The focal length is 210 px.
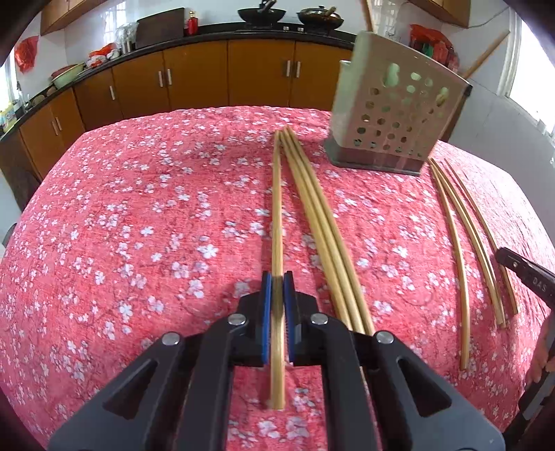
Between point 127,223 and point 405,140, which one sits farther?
point 405,140

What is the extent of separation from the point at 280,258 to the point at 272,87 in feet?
4.128

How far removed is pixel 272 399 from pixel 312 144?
24.1 centimetres

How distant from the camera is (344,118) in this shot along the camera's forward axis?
17.4 cm

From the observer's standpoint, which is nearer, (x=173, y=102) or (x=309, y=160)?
(x=309, y=160)

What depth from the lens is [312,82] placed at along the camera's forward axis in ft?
3.459

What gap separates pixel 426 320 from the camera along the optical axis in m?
0.113

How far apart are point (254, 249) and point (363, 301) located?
7.9 cm

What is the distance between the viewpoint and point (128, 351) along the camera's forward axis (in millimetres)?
88

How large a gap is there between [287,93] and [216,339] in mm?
1350

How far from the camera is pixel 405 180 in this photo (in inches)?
8.26

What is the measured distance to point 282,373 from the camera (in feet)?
0.301

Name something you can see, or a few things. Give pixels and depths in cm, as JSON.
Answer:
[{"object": "floral desk", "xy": [139, 208], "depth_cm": 15.7}]

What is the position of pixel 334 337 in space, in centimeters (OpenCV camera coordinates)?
(2.0, 3.8, 6.5)

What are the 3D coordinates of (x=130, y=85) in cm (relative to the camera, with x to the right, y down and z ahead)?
(-89.6, -86.5, 85.6)

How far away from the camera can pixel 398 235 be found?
158 millimetres

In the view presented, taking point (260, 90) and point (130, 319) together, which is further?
point (260, 90)

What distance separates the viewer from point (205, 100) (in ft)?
3.534
